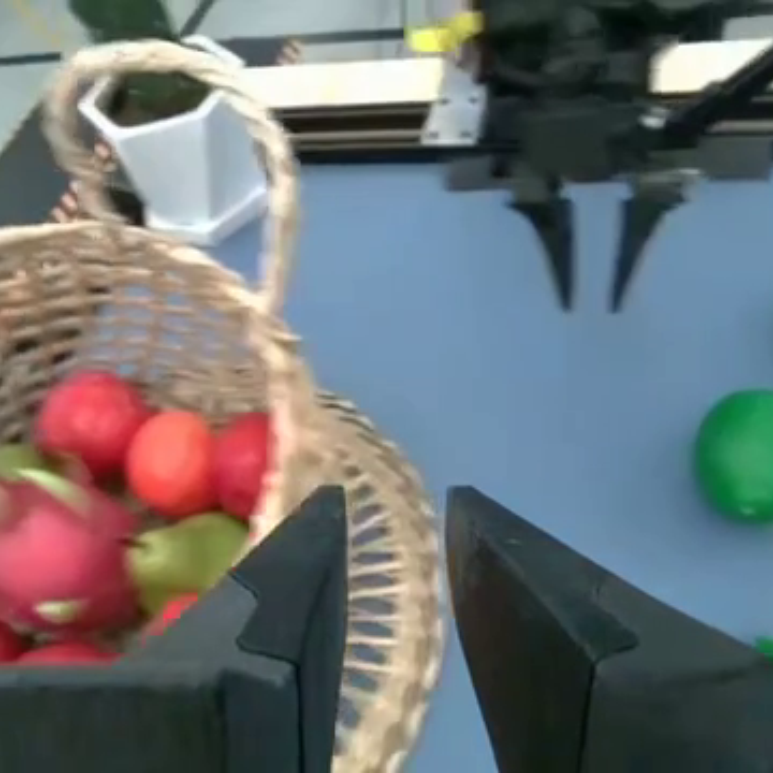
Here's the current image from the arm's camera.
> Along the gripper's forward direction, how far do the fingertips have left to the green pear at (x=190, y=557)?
23.7 centimeters
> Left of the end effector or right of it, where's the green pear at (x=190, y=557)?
left
